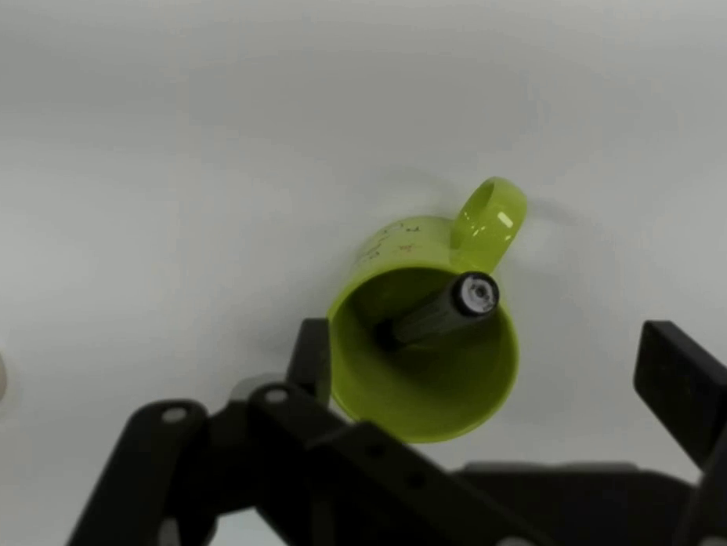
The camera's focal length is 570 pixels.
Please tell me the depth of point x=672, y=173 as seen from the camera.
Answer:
29.7 cm, roughly.
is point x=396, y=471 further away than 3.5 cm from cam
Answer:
Yep.
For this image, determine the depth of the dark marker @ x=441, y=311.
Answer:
I'd estimate 22.6 cm.
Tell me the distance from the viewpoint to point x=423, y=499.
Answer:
Maybe 8.1 cm.
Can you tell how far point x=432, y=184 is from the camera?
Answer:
About 31.5 cm from the camera.
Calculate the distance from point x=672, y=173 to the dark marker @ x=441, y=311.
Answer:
They're about 16.4 cm apart.
